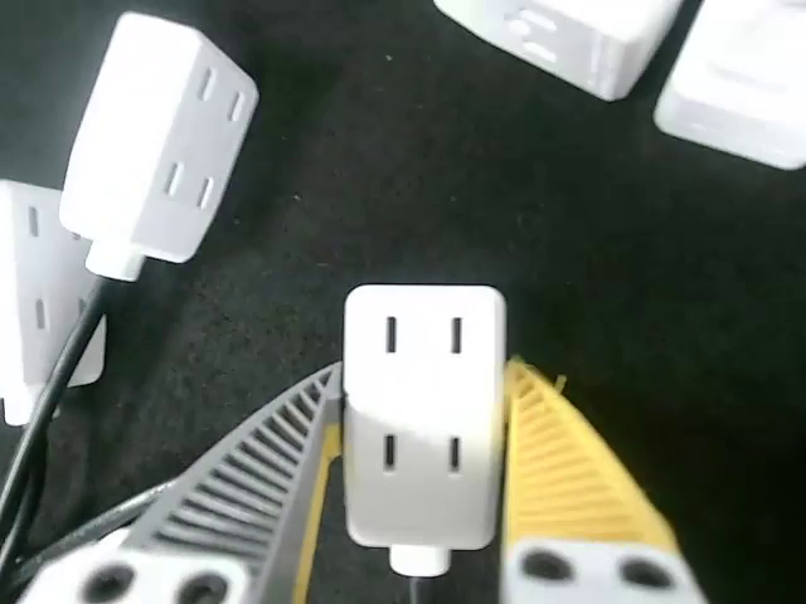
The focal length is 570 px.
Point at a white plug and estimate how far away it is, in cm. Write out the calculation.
Position in the image: (423, 345)
Edge pixels: (424, 286), (424, 575)
Size in pixels = 575 - 286 = 289 px
True size: about 5.4 cm
Distance from the camera = focal length * true size / size in pixels = 570 * 5.4 / 289 = 10.7 cm
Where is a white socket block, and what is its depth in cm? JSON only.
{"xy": [597, 44], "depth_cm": 10.9}
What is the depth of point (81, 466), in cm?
15.1
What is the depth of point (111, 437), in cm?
14.9
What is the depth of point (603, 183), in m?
0.120
